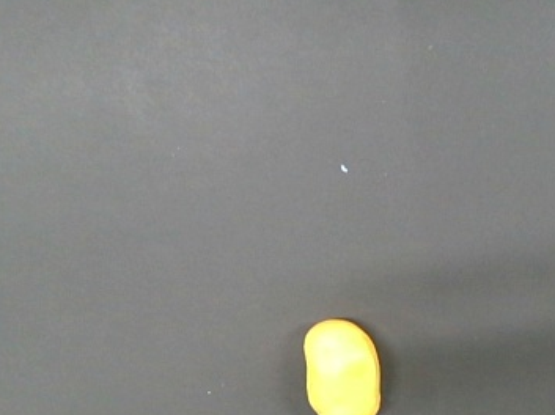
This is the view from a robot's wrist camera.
From the camera, how far is pixel (200,91)?
(A) 0.25m
(B) 0.12m
(C) 0.50m

C

Let me know the depth of the potato at (341,374).
(A) 0.46m
(B) 0.27m
(C) 0.78m
(D) 1.33m

A

Estimate how far from the lens pixel (551,263) is.
(A) 0.24m
(B) 0.49m

B

What's the distance to pixel (277,7) from the camera position?
(A) 0.49m
(B) 0.18m
(C) 0.30m
(D) 0.11m

A

